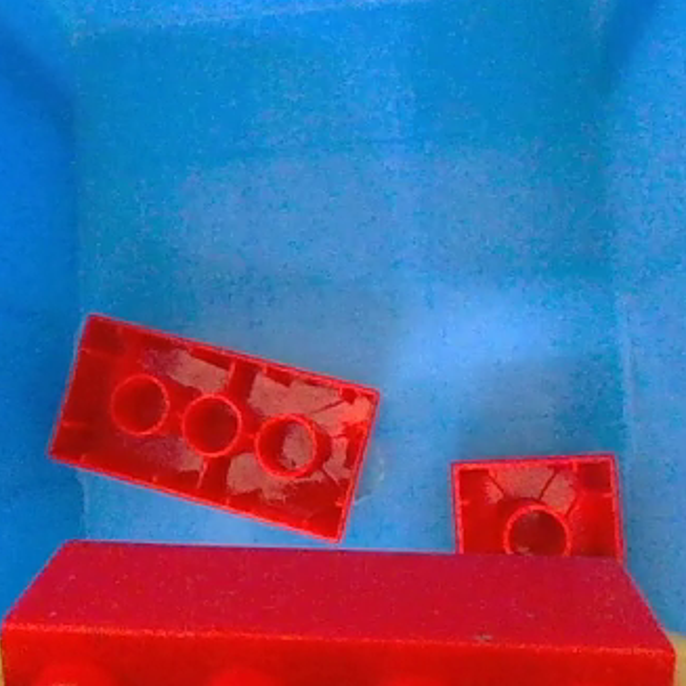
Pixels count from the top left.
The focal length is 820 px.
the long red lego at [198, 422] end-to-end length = 6 centimeters
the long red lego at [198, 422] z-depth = 17 centimeters
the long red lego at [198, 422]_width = 3 centimeters
